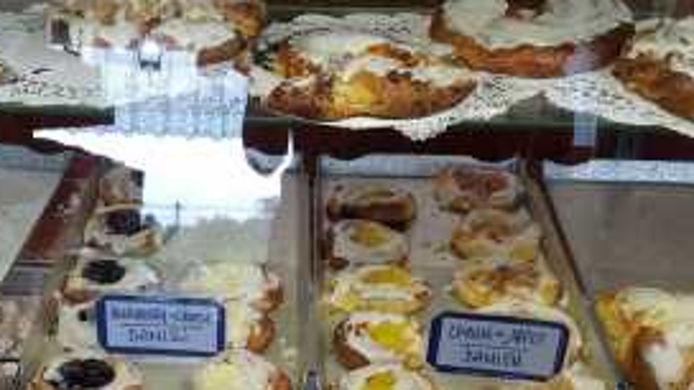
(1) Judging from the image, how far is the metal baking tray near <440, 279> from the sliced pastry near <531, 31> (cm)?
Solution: Approximately 34.3 centimetres.
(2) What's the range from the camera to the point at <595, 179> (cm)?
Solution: Approximately 176.1 centimetres.
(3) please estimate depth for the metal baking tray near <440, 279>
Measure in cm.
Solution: Approximately 157.4 centimetres.
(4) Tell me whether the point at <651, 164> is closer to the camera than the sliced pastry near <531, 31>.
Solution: No.
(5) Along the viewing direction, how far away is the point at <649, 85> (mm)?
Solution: Approximately 1267 millimetres.
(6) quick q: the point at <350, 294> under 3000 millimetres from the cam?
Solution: Yes.
